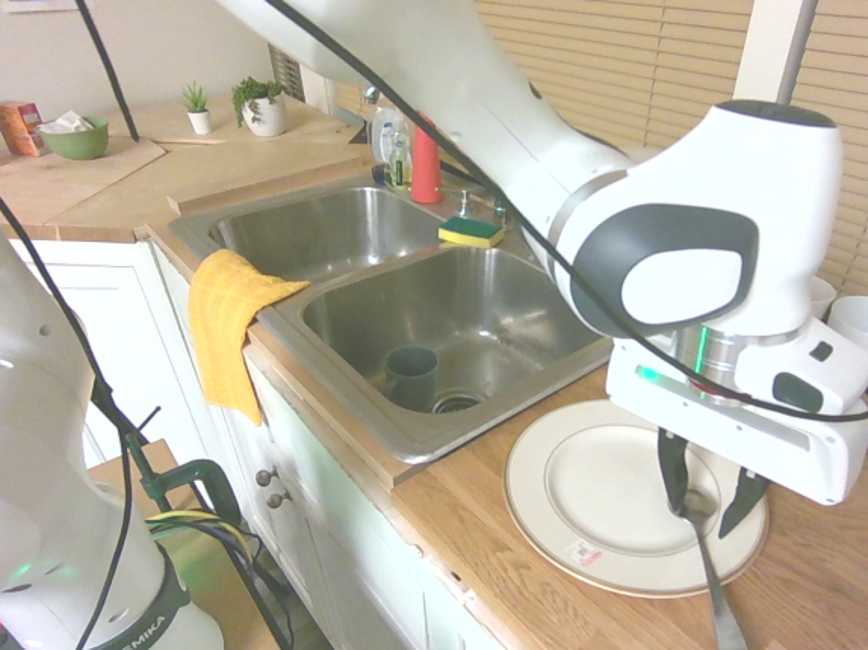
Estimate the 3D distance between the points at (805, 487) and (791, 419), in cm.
5.9
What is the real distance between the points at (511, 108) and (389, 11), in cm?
14.3
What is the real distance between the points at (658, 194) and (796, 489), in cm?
23.7
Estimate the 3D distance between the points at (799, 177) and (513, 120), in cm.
17.5
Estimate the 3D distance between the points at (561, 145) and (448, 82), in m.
0.092
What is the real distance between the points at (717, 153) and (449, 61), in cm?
16.1
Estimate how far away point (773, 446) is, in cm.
41.8
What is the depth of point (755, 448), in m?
0.430
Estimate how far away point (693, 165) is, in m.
0.328
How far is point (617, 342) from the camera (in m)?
0.490
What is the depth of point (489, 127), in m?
0.389
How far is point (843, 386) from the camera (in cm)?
36.8
